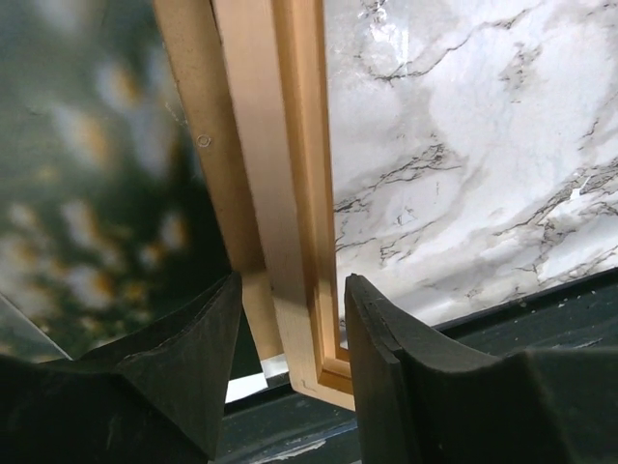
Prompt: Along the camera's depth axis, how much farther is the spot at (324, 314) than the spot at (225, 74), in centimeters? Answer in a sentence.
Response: That's about 5.6 cm.

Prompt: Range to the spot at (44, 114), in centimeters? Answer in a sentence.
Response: It's 9.7 cm away.

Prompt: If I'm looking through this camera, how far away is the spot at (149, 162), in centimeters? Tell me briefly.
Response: Approximately 11.2 cm.

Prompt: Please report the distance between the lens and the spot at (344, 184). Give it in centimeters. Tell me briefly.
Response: 14.3 cm or so.

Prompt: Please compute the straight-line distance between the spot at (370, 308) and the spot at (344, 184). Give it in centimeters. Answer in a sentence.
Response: The distance is about 5.6 cm.

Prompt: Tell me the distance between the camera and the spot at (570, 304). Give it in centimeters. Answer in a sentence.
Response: The depth is 25.8 cm.

